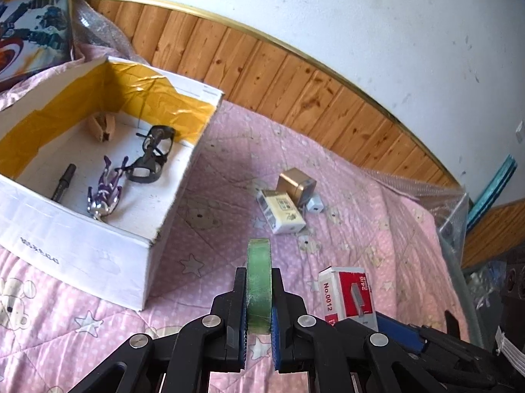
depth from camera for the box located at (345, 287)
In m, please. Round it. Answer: Depth: 0.13 m.
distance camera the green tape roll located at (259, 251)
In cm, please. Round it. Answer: I'd estimate 10 cm.
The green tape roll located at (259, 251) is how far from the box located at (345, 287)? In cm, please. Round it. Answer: About 7 cm apart.
